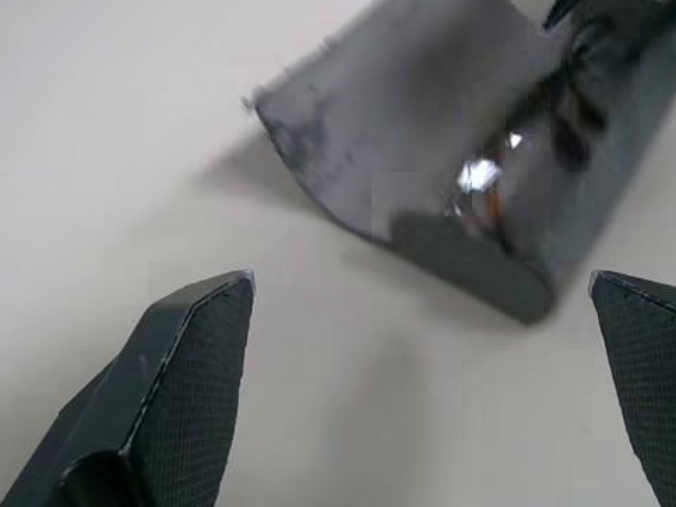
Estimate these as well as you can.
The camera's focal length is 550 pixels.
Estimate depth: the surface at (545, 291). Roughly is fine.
about 0.15 meters
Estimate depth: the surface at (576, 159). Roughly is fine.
about 0.17 meters
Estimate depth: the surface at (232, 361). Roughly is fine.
about 0.09 meters
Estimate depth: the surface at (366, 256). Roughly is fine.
about 0.19 meters
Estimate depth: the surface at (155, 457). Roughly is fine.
about 0.06 meters
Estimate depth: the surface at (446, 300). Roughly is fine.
about 0.18 meters
